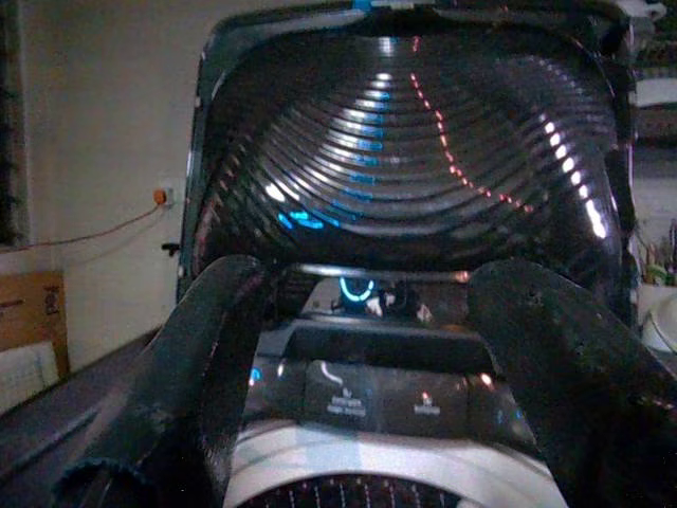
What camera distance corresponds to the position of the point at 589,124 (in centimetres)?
42.7

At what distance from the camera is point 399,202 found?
1.432ft

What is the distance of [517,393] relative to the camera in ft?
0.274

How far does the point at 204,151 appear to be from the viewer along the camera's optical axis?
19.66 inches

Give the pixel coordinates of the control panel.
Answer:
(390, 386)

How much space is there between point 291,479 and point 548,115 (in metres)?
0.471

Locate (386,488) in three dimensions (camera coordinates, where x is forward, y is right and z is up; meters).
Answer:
(0.455, 0.052, -0.257)

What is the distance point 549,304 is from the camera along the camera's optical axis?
0.077 meters

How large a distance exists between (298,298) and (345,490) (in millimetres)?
214

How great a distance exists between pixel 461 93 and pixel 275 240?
0.250 meters

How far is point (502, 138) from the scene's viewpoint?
43.6cm

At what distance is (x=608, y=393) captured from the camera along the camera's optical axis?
60 mm

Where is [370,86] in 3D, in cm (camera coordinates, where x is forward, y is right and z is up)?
(45.9, 3.5, 17.2)

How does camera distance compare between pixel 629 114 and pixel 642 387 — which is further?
pixel 629 114

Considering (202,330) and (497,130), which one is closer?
(202,330)

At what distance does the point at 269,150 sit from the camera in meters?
0.471
